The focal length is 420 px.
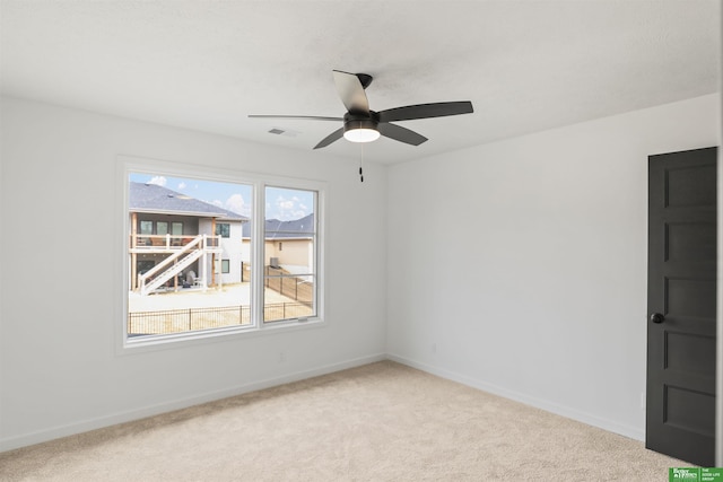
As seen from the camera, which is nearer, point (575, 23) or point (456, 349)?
point (575, 23)

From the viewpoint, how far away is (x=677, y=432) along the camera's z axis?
117 inches

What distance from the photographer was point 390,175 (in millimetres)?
5555

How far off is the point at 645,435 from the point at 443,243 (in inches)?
99.3

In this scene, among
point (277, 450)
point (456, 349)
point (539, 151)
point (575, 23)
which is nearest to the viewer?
point (575, 23)

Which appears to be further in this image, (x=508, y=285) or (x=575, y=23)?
(x=508, y=285)

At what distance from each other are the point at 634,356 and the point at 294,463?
2.74 m

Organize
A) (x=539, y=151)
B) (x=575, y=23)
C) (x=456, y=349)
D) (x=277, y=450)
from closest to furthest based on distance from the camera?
(x=575, y=23) < (x=277, y=450) < (x=539, y=151) < (x=456, y=349)

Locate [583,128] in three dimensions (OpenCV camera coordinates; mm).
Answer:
(1919, -976, 3656)

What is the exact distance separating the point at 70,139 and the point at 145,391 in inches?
86.0

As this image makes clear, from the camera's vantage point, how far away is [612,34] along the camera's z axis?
2.19 meters

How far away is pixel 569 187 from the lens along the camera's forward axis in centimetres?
376

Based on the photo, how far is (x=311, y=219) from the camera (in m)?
5.02

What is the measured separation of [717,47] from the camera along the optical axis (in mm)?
2346

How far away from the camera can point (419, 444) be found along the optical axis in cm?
320

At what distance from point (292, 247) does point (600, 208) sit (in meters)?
3.12

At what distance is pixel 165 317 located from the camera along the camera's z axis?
3.98 meters

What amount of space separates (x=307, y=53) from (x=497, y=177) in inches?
102

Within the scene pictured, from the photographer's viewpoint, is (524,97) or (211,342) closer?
(524,97)

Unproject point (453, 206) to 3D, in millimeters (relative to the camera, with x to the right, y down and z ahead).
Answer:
(1040, -395, 4777)

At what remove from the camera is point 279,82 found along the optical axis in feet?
9.36

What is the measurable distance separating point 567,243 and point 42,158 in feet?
14.3

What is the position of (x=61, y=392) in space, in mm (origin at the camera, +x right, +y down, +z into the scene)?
(-2335, 1178, 3293)
